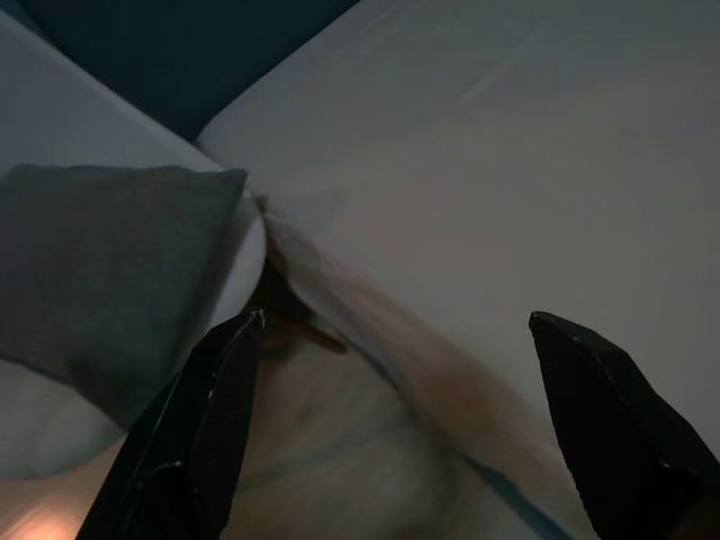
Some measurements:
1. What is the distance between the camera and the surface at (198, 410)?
7.3 cm
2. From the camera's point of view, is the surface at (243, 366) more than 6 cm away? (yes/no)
yes
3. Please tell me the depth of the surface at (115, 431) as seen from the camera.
51.8 cm
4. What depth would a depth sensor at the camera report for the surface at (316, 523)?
78.2 cm
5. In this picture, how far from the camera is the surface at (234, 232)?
55.0 cm
